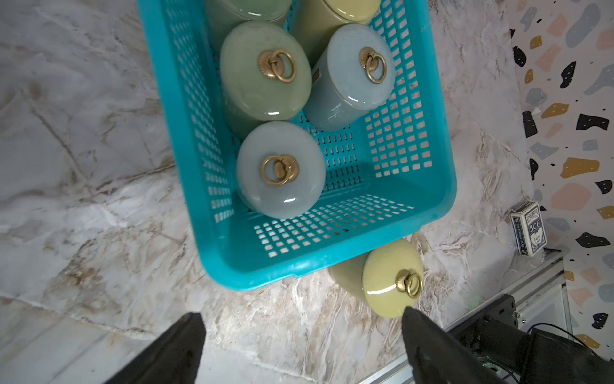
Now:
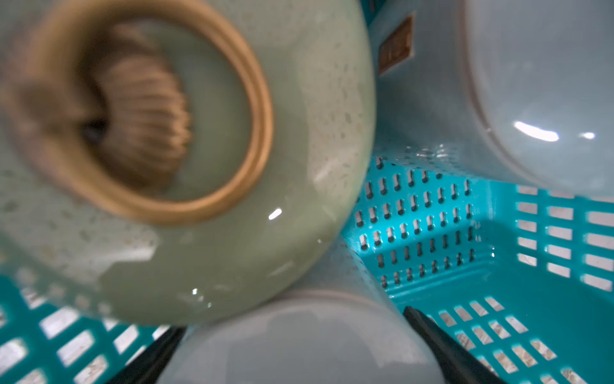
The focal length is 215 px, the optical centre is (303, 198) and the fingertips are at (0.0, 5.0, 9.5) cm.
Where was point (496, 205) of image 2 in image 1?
[365, 155]
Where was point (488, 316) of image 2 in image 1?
[373, 199]
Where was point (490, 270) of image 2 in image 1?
[367, 186]
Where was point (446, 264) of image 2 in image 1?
[349, 182]
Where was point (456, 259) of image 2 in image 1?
[353, 180]
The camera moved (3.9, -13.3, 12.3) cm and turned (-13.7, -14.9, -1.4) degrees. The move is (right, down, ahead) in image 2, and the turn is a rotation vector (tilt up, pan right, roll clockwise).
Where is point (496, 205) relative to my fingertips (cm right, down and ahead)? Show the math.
In image 1: (365, 155)
Lens distortion: small
Corrected for the turn = (365, 155) rotated by (13.7, 14.9, 1.4) degrees = (444, 90)
Shift in y = 90 − 205 = -115 px
Pixels from centre = 90 − 198 = -108 px
Depth = (focal length × move down − pixels from centre × move ahead) / shift = (215 × (-13.3) − (-108) × 12.3) / (-115) = (-2859.5 − (-1328.4)) / (-115) = -1531.1 / (-115) = 13.3 cm
Right of the camera = (x − centre x) × depth / focal length = (496 − 303) × 13.3 / 215 = 11.9 cm
Down from the camera = (y − centre y) × depth / focal length = (205 − 198) × 13.3 / 215 = 0.4 cm
From the fingertips = (right, down, depth) − fingertips = (11.9, 0.4, 13.3) − (0.0, 5.0, 9.5) = (11.9, -4.6, 3.8) cm
Between the fingers? no
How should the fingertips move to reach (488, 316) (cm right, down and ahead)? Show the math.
In image 1: (373, 199)
Lens distortion: small
Corrected for the turn = (373, 199) rotated by (13.7, 14.9, 1.4) degrees = (446, 146)
Shift in y = 146 − 316 = -170 px
Pixels from centre = 146 − 198 = -52 px
Depth = (focal length × move down − pixels from centre × move ahead) / shift = (215 × (-13.3) − (-52) × 12.3) / (-170) = (-2859.5 − (-639.6)) / (-170) = -2219.9 / (-170) = 13.1 cm
Right of the camera ≈ 11.3 cm
Down from the camera ≈ 6.7 cm
From the fingertips = (right, down, depth) − fingertips = (11.3, 6.7, 13.1) − (0.0, 5.0, 9.5) = (11.3, 1.7, 3.6) cm
Between the fingers? no
